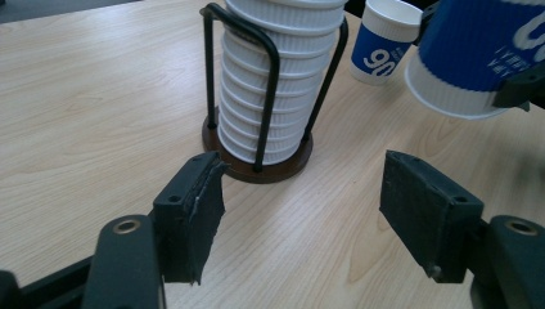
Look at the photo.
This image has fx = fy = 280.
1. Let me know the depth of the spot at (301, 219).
about 22.9 centimetres
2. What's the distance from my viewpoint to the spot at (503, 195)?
about 29.0 centimetres
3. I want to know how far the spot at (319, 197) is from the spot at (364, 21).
about 24.0 centimetres
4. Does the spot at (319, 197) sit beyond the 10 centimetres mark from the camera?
yes
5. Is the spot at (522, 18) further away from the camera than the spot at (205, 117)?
no
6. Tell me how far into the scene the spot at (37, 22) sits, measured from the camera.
about 35.0 centimetres
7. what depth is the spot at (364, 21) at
about 34.8 centimetres
